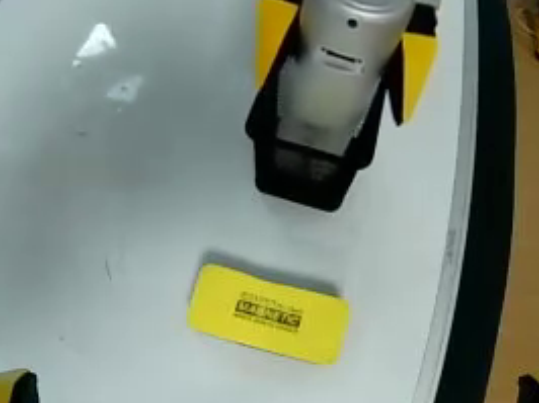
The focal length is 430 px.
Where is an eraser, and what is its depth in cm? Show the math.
Position in the image: (266, 310)
Opposite edges: (191, 294), (343, 335)
Span in pixels = sqrt((343 - 191)^2 + (335 - 294)^2) = 157 px
Real span: about 11.0 cm
Distance = focal length * real span / span in pixels = 430 * 11.0 / 157 = 30.1 cm
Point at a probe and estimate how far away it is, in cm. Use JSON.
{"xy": [347, 37], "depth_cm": 17.2}
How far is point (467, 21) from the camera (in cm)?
42.8
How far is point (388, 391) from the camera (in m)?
0.294
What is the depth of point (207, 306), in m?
0.288
